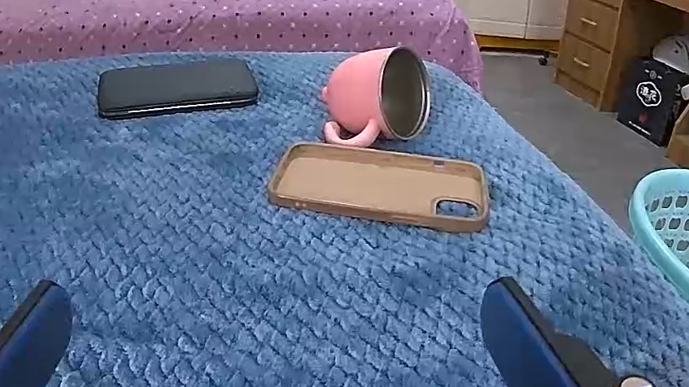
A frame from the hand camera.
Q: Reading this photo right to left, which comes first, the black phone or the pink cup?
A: the pink cup
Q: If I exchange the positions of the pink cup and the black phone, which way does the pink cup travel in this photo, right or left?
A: left
